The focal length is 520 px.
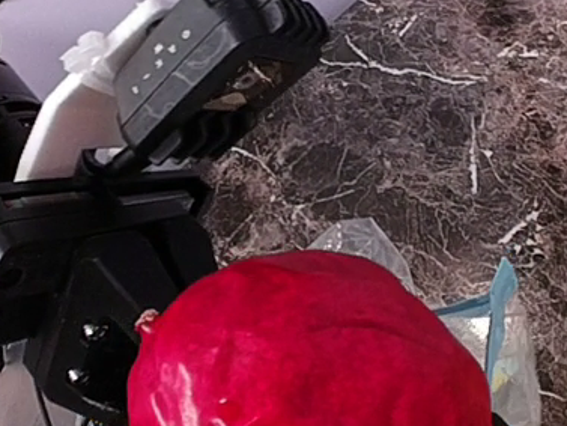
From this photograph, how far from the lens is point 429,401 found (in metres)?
0.073

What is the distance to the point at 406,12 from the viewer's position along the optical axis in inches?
23.38

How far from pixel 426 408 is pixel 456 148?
0.403m

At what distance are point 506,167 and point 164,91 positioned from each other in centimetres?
35.6

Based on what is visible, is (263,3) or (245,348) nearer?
(245,348)

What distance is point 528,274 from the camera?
0.343 metres

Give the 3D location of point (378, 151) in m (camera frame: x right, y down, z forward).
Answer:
(0.093, -0.060, 0.496)

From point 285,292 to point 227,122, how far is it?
63mm

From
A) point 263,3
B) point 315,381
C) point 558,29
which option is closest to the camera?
point 315,381

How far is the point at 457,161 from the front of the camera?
0.433 meters

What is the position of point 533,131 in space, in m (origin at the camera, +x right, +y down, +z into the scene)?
(0.214, -0.068, 0.402)

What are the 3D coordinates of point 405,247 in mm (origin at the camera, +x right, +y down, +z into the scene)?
(101, 29, 420)

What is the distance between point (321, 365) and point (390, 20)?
608 millimetres

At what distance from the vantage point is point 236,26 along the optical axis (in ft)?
0.342

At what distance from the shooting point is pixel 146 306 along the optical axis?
0.433 feet

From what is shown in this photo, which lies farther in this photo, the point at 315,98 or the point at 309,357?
the point at 315,98

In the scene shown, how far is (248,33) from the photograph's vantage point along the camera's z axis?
10.4 cm

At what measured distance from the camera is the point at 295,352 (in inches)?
2.94

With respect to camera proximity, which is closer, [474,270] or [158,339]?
[158,339]

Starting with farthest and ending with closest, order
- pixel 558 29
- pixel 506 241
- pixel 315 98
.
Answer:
pixel 315 98, pixel 558 29, pixel 506 241

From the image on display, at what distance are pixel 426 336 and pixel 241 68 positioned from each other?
7.0 cm

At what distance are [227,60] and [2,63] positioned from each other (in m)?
0.154

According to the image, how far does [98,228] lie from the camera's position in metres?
0.136
